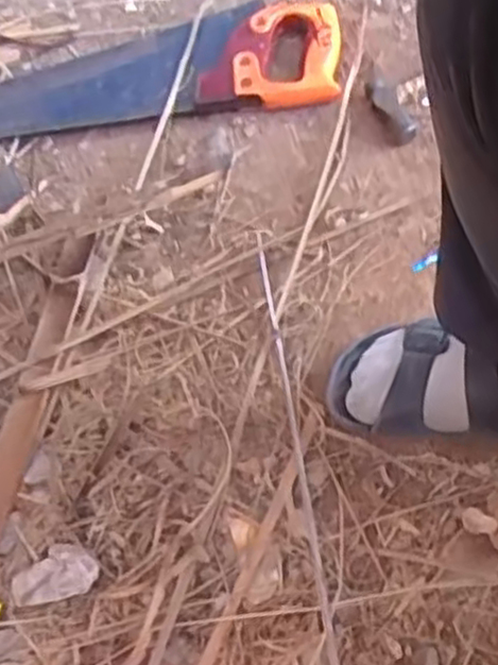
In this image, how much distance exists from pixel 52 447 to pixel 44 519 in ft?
0.206

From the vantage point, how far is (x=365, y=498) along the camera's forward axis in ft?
2.141

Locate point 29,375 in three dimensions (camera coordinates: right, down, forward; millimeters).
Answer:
(-193, 42, 687)

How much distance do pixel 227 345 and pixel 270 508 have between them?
163 mm

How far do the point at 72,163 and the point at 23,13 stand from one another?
0.236m

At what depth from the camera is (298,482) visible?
0.650 metres

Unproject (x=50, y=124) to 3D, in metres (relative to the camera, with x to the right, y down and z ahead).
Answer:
(-0.208, -0.212, 0.857)

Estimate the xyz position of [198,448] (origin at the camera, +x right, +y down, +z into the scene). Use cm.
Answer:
(-4.4, 10.6, 67.2)

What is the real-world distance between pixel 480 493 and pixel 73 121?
56.8 centimetres

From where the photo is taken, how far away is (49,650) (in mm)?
605

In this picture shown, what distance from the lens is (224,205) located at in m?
0.798

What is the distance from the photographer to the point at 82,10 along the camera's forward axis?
96.8 centimetres

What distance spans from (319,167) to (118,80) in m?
0.240

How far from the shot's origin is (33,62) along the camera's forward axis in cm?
91.2

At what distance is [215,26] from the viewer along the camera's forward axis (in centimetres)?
90.4

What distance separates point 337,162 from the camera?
817mm

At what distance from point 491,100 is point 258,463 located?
0.389 m

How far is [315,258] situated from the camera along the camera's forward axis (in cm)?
76.1
